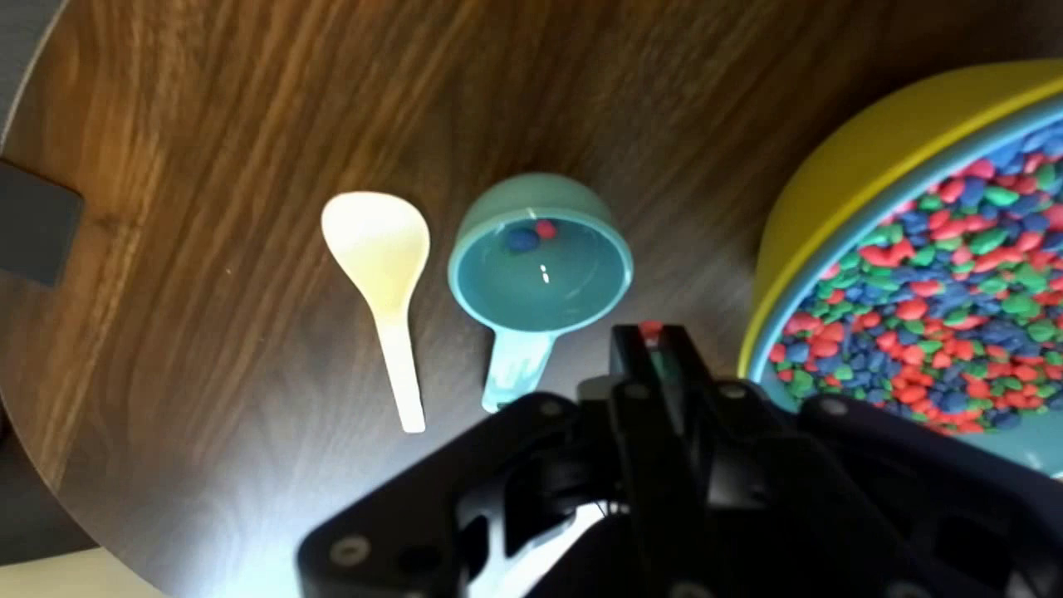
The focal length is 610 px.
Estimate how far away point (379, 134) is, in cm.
20.4
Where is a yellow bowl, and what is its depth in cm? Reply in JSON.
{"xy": [968, 109], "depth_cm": 14.8}
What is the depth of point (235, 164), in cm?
20.8
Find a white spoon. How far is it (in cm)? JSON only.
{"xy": [374, 227], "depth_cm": 21.9}
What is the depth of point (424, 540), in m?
0.087
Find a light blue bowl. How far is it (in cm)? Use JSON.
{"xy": [541, 291], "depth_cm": 22.6}
